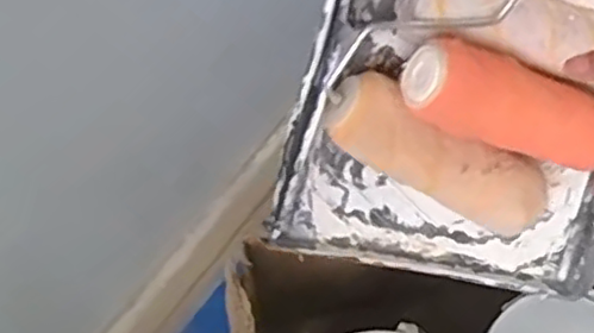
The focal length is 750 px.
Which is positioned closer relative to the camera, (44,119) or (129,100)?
(44,119)

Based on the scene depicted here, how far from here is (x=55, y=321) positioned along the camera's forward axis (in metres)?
0.776

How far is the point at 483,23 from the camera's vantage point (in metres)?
0.508

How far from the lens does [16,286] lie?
0.705m

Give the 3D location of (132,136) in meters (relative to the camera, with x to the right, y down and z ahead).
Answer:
(-0.156, -0.029, 0.717)

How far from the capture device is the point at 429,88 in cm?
48.6

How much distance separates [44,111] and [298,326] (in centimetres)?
40.3

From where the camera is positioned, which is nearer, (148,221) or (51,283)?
(51,283)

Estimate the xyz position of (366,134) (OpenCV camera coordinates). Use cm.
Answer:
(4.7, -2.1, 51.2)

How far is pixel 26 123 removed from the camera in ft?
1.971

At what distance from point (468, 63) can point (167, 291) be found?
554mm

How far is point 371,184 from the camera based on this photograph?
0.589 meters

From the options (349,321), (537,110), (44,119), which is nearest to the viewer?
(537,110)

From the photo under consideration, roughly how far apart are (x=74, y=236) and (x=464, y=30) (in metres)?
0.427

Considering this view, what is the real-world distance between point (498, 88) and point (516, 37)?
0.150 feet

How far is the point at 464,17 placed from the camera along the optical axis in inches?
19.91

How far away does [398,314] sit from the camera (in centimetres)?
88.0

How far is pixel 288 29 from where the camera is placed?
836 millimetres

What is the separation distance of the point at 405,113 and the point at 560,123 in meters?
0.110

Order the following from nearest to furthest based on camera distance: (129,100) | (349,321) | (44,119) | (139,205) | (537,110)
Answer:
(537,110)
(44,119)
(129,100)
(139,205)
(349,321)

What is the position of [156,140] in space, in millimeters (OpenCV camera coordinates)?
(-140, -26, 755)

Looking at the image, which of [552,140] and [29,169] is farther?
[29,169]
